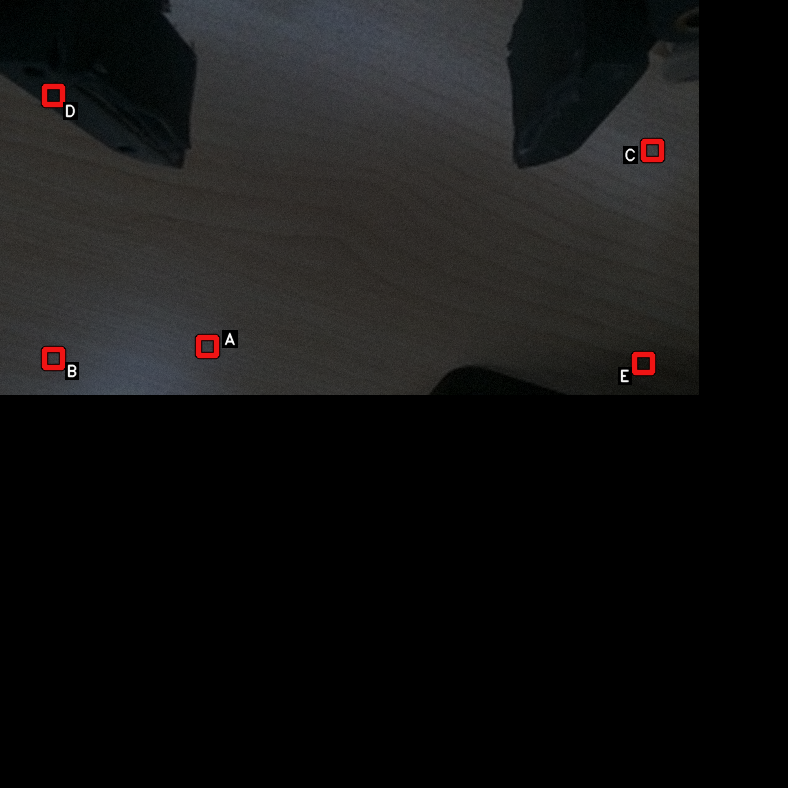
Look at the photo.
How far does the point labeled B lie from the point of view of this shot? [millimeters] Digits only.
220
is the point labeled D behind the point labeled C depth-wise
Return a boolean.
false
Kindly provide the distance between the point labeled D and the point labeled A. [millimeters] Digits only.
155
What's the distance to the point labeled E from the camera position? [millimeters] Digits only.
213
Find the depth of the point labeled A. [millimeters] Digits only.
214
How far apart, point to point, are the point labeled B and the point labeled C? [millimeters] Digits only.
229
